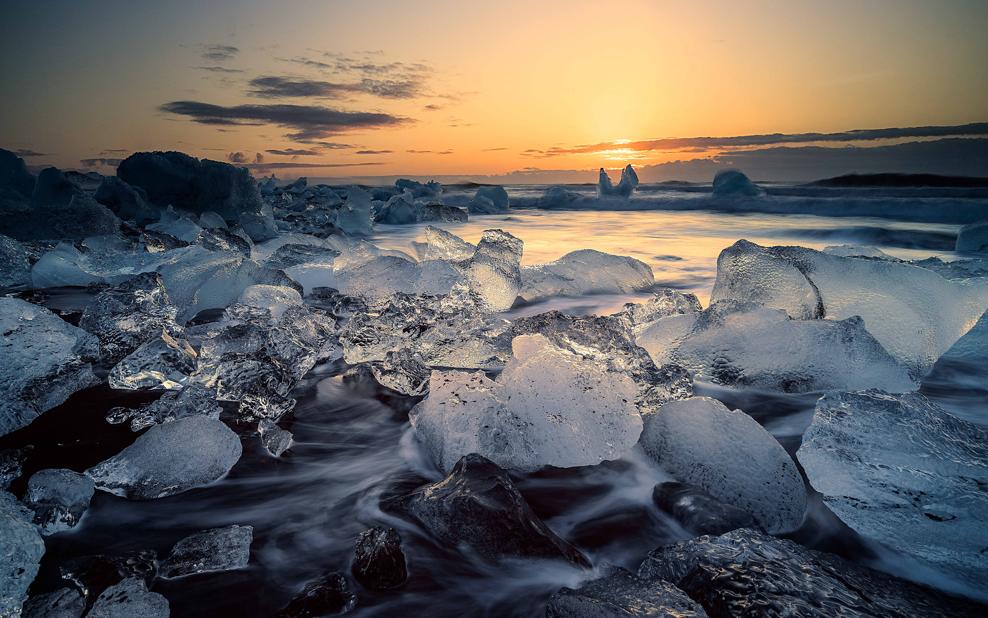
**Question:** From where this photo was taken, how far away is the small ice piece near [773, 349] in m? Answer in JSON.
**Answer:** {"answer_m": 1.63}

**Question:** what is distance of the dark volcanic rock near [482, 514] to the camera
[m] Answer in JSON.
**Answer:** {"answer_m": 1.03}

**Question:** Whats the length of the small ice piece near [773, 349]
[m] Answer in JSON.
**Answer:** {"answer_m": 0.83}

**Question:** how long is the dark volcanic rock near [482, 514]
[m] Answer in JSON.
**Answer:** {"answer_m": 0.39}

